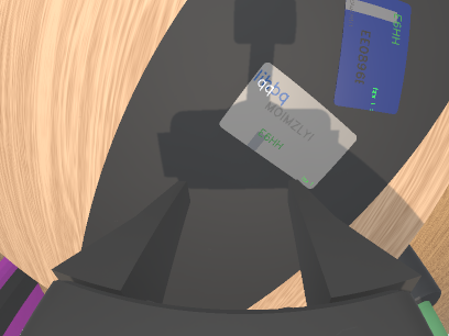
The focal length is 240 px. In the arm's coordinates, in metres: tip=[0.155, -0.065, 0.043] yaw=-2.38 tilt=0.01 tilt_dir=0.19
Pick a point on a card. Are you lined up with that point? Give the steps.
Card: at (287, 126)
Going straight down, the gripper lands at: (240, 167)
Gap right in the picture ≈ 0.033 m
Gap up in the picture ≈ 0.030 m
Picture right, in the arm's axes = (cos(yaw), sin(yaw)) = (cos(-2.38), sin(-2.38)) = (-0.724, -0.690)
Picture up, in the arm's axes = (-sin(yaw), cos(yaw)) = (0.690, -0.724)
Move = gap right · picture right + gap up · picture up = 0.033 · (-0.724, -0.690) + 0.030 · (0.690, -0.724) = (-0.003, -0.044) m
Goal = tip + move = (0.155, -0.065) + (-0.003, -0.044) = (0.152, -0.109) m
Length of the move = √((-0.003)² + (-0.044)²) = 0.044 m
Lined up (within 0.02 m)? 0.044 ≥ 0.02, so no
